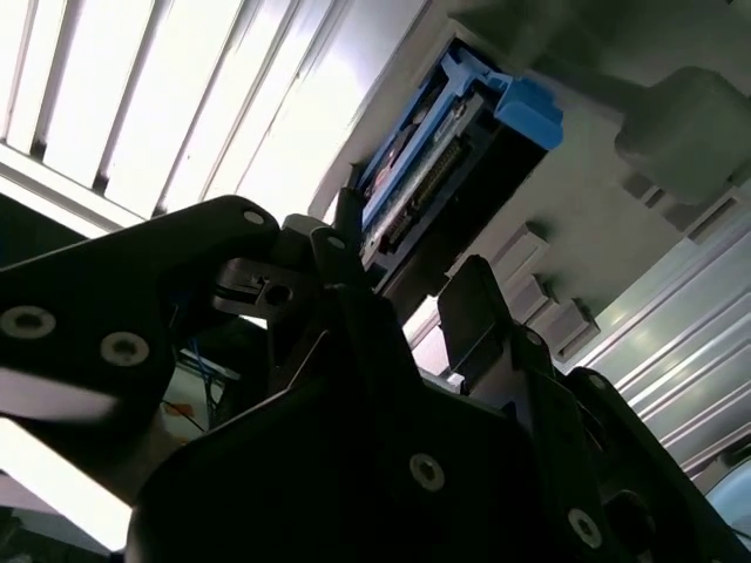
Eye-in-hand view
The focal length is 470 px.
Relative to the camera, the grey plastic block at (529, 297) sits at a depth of 11.8in.
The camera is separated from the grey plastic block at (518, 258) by 11.5in.
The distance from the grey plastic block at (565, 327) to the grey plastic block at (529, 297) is 1.4in.
